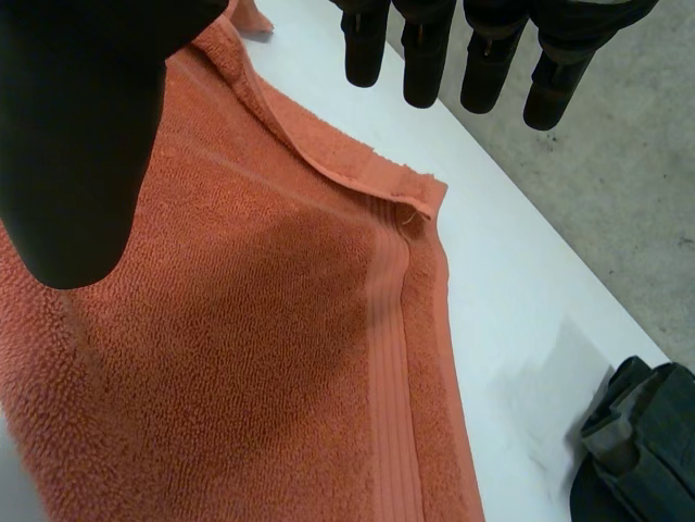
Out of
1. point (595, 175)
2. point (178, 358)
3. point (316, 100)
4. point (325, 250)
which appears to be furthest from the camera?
point (595, 175)

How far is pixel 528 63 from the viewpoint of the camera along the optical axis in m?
0.56

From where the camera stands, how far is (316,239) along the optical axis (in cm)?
27.5

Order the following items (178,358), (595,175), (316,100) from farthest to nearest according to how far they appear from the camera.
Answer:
(595,175), (316,100), (178,358)

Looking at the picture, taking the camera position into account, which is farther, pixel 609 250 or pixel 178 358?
pixel 609 250

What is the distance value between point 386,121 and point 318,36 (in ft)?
0.49

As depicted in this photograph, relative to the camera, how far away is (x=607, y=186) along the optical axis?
0.55 metres

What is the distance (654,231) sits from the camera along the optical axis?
528 mm

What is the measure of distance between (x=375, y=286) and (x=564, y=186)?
1.380 ft

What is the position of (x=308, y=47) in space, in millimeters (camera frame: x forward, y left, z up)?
(489, 40, 241)

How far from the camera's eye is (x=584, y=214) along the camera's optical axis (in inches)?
22.52

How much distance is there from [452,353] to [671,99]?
435 millimetres

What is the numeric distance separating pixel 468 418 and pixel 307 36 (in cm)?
45.2

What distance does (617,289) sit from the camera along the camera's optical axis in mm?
572

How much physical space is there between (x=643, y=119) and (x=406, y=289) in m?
0.41

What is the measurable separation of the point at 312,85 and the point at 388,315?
275 millimetres

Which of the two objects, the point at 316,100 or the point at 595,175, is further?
the point at 595,175

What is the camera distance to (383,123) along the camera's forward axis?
0.48 m

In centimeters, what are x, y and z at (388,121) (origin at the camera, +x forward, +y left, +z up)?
(48.8, -5.1, 15.5)

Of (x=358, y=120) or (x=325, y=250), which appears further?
(x=358, y=120)

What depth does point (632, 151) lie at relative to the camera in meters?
0.52

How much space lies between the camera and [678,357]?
0.55 m

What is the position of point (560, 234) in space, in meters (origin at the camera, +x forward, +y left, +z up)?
(0.596, -0.304, 0.032)
